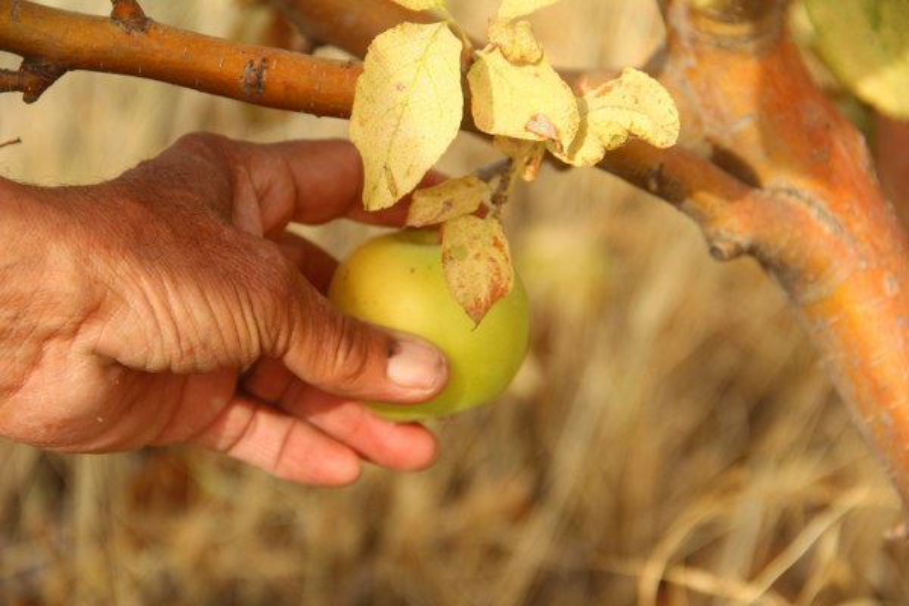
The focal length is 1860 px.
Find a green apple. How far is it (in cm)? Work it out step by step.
Position in the image: (434, 317)
Edge pixels: (356, 249), (506, 385)
Apparent span = sqrt((506 - 356)^2 + (385 - 249)^2) = 202 px
Actual span ≈ 7.6 cm
Distance from the camera = focal length * actual span / apparent span = 1860 * 7.6 / 202 = 70.0 cm
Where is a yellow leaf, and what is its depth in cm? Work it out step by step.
Position in the image: (406, 108)
Edge pixels: (381, 208), (427, 24)
Apparent span = sqrt((427 - 381)^2 + (208 - 24)^2) = 190 px
Actual span ≈ 5.4 cm
Distance from the camera = focal length * actual span / apparent span = 1860 * 5.4 / 190 = 52.9 cm
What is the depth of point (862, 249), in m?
0.635
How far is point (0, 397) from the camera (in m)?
0.663
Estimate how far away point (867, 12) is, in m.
0.618
